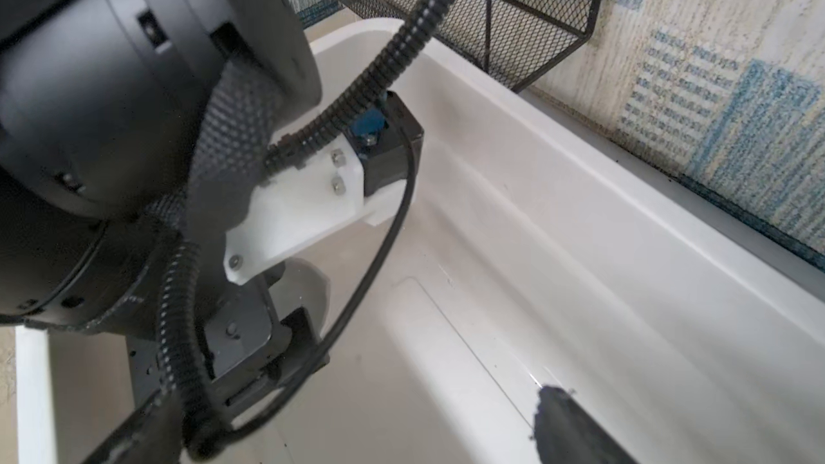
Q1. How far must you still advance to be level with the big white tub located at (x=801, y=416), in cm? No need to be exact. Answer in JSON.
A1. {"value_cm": 3}

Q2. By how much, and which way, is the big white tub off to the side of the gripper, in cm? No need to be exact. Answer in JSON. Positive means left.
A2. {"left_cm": -15}

